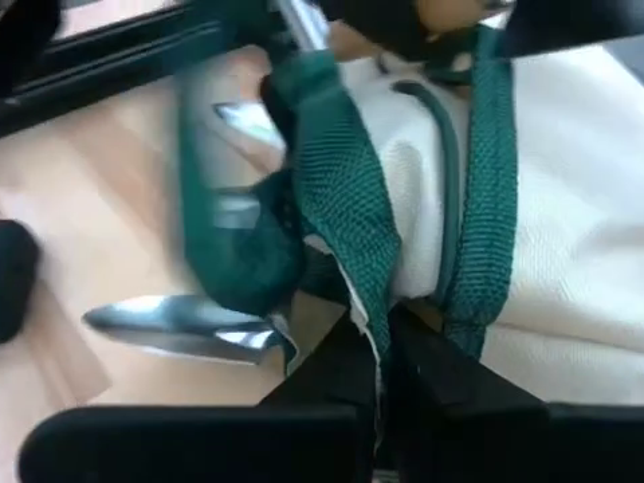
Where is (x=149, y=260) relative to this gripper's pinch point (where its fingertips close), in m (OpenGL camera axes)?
(-0.102, 0.010, -0.115)

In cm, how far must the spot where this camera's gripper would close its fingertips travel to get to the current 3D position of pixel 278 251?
3.1

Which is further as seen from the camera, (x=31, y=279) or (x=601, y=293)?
(x=31, y=279)

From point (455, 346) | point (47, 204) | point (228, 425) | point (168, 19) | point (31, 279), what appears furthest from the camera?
point (168, 19)

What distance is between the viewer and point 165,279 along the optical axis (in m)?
0.216

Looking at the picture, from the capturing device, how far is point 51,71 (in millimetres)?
334

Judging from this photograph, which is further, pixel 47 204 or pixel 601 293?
pixel 47 204

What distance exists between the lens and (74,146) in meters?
0.293

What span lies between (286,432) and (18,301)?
21.7 centimetres

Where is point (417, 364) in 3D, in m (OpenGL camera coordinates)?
(0.016, -0.020, -0.070)

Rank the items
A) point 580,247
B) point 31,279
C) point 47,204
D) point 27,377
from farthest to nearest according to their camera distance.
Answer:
point 47,204 → point 31,279 → point 27,377 → point 580,247

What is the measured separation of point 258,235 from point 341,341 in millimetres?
36

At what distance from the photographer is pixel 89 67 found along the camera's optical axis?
0.338m

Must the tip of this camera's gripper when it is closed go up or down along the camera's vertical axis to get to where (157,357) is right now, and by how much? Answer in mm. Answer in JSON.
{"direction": "down", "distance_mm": 30}

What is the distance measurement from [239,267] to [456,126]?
0.193 ft

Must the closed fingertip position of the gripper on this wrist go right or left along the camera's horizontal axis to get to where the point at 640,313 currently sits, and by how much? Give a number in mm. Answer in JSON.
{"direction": "right", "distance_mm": 59}

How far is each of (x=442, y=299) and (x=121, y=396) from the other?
0.143m

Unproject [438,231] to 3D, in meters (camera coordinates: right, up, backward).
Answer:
(0.025, 0.002, -0.091)

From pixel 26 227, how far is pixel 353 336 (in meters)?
0.234

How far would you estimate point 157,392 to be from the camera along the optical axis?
17.7 cm

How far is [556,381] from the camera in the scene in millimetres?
100

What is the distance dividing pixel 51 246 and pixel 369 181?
0.210 m

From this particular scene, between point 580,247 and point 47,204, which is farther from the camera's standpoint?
point 47,204

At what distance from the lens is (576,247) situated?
9.6 centimetres

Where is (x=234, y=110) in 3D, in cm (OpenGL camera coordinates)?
(-6.2, 9.3, -31.1)

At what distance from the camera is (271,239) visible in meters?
0.103

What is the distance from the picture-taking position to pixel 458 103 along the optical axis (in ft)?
0.329
